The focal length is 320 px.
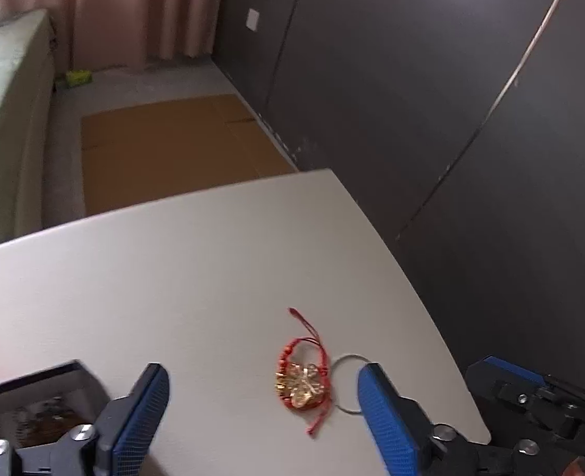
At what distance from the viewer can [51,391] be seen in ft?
0.486

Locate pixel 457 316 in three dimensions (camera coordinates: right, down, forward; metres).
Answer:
(0.378, 0.165, 0.646)

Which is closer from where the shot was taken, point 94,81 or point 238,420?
point 238,420

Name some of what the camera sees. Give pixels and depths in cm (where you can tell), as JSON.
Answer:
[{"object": "white table", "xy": [176, 286], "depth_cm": 25.1}, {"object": "red cord bracelet", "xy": [304, 382]}, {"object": "black jewelry box", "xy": [51, 421], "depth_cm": 13.8}]

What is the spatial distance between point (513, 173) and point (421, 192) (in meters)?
0.238

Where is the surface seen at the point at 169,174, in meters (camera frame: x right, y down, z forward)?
(-0.377, -0.206, 0.940)

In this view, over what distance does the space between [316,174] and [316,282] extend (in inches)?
5.90

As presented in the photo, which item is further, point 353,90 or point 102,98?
point 102,98

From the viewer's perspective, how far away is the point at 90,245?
249 millimetres

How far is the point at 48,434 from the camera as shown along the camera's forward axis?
0.426 feet

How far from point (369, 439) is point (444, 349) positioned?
12.3 cm

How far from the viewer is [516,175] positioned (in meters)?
0.476

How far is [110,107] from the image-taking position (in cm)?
109.9

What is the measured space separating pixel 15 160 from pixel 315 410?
26.40 inches

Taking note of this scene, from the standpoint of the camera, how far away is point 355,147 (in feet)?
2.755

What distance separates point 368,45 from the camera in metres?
0.694

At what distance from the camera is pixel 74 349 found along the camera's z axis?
0.629ft

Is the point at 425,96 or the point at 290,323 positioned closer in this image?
the point at 290,323
